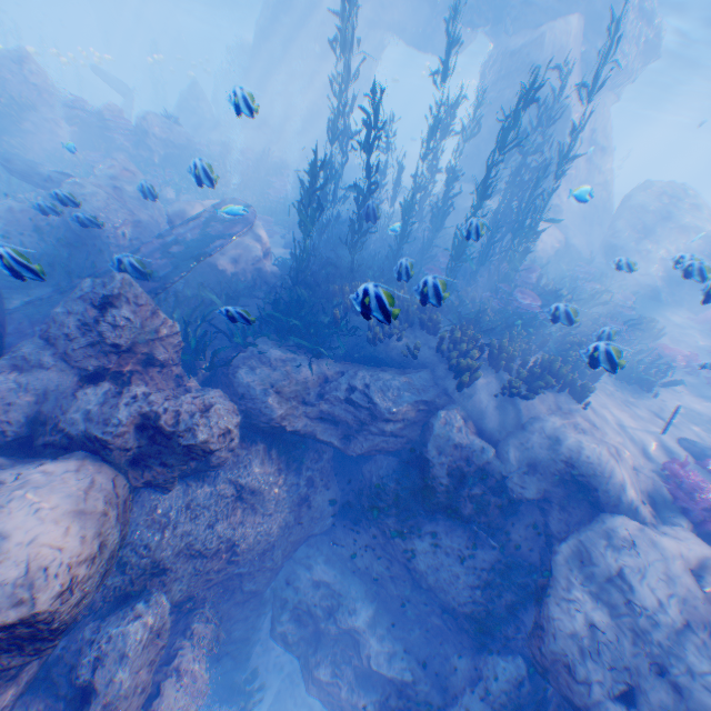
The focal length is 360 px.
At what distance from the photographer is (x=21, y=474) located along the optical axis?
14.8 ft

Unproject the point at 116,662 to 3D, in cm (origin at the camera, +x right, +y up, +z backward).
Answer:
(-334, -429, -496)

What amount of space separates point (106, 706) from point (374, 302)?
6502 mm

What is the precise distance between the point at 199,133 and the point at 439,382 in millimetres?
29384

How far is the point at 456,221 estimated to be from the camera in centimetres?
1869

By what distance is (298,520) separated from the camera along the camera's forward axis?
28.6 ft

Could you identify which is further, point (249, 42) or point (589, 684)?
point (249, 42)

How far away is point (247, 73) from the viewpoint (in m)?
29.1

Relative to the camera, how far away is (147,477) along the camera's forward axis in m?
5.39

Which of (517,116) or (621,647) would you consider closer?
(621,647)

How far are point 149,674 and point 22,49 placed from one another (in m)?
24.6

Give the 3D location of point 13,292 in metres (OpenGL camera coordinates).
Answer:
(-8.66, 1.59, -9.01)

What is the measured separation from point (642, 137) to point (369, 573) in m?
95.7

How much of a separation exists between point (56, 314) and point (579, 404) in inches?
427

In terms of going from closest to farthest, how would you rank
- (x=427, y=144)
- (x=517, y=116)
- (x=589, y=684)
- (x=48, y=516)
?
(x=48, y=516) → (x=589, y=684) → (x=517, y=116) → (x=427, y=144)

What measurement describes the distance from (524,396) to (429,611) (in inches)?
240

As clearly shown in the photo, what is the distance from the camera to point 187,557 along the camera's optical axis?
6.56 meters

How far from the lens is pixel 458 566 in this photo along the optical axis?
8289 millimetres

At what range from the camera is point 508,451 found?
8000 millimetres

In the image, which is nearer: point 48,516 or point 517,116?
point 48,516

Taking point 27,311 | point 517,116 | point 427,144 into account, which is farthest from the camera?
point 427,144

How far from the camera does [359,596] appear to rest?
383 inches

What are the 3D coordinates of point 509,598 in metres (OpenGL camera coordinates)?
(3.39, -5.36, -7.84)
